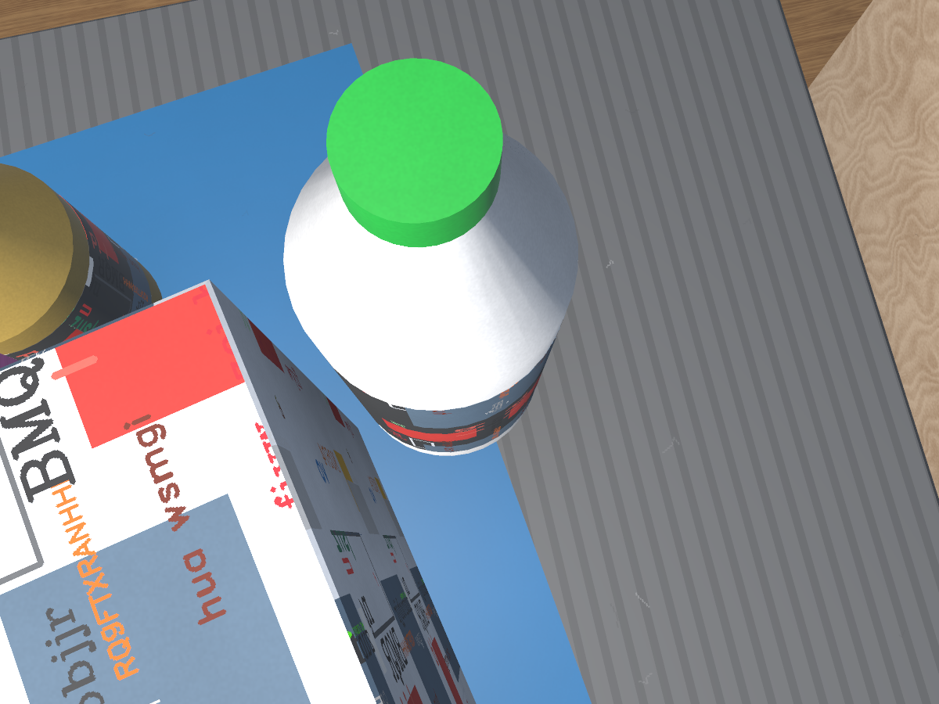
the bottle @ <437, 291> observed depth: 18.7 centimeters
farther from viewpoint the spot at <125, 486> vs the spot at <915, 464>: the spot at <915, 464>
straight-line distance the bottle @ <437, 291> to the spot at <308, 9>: 25.3 centimeters
